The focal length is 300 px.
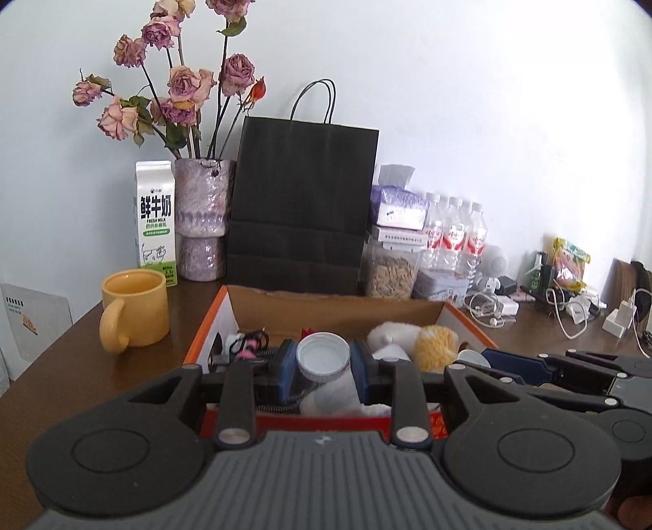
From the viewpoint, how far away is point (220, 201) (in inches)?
20.93

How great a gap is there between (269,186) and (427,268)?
0.370 metres

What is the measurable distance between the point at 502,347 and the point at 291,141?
526 mm

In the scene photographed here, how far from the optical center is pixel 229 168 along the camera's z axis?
524mm

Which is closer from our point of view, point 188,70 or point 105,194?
point 188,70

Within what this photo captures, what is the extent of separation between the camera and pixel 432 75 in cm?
56.7

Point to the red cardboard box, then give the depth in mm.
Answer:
[205,332], 280 mm

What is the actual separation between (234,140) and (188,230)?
0.695 feet

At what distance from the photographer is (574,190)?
0.676 meters

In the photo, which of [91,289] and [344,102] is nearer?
[344,102]

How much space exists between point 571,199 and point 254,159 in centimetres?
90.6

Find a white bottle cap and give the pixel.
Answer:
[323,358]

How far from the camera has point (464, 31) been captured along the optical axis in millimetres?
524

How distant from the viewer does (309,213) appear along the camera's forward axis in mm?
547

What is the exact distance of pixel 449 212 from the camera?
0.649 m

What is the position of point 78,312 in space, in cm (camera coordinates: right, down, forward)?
(-73.2, 12.2, 68.2)

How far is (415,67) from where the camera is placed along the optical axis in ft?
1.835

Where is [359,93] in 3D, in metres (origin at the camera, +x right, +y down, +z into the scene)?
(0.077, -0.387, 0.576)

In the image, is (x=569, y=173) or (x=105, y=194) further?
(x=569, y=173)
